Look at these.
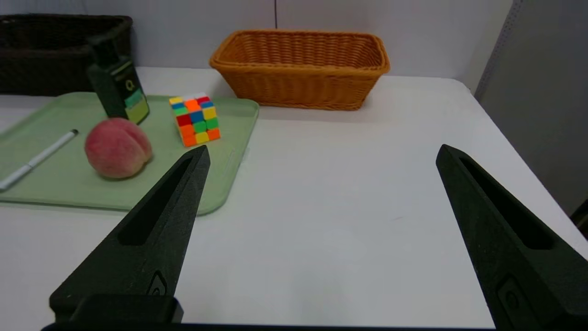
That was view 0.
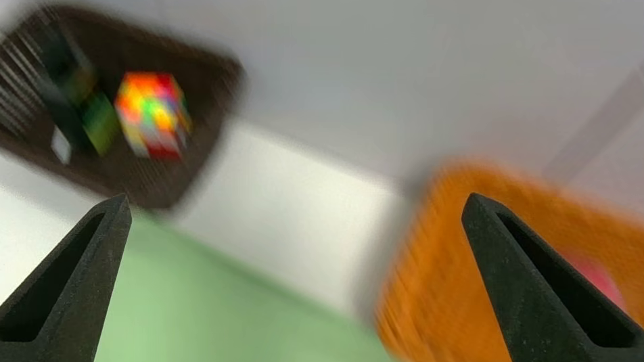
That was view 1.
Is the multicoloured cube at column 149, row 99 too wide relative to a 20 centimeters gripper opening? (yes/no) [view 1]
no
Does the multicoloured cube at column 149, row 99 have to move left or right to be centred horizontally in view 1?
right
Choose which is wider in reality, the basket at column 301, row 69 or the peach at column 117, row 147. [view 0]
basket
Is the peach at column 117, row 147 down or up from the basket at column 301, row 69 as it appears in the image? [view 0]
down
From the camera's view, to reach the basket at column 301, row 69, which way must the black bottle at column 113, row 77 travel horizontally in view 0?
right
